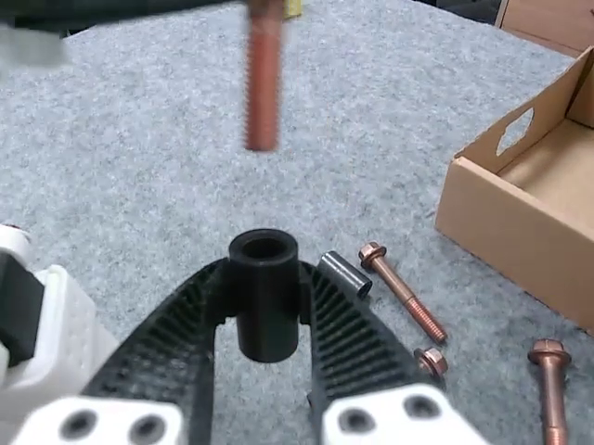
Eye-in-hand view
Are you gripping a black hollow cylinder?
Yes, a black hollow cylinder is held between your fingers.
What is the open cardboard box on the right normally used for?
It is normally used for storing or carrying things.
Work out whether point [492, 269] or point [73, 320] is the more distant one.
point [492, 269]
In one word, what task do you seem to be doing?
Assembly
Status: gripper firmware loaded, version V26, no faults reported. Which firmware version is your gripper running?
My gripper is running firmware version V26.
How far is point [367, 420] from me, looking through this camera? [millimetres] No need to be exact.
approximately 78 millimeters
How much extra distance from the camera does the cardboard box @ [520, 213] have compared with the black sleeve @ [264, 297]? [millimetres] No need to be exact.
approximately 106 millimeters
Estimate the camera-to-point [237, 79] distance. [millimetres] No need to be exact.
approximately 460 millimeters
